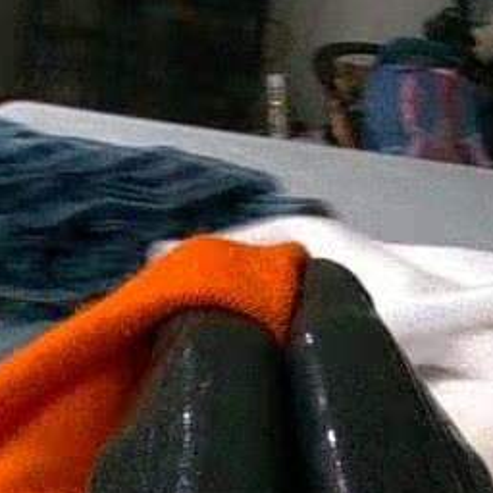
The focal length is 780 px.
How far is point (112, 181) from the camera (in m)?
0.423
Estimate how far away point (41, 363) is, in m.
0.093
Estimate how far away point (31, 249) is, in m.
0.389
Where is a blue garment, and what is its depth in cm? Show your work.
Pixel: (37, 222)
Edge pixels: (50, 316), (84, 140)
Apparent span = sqrt((84 - 50)^2 + (316 - 140)^2) = 179 px
True span ≈ 9.4 cm
Distance from the camera = focal length * true span / apparent span = 780 * 9.4 / 179 = 41.0 cm
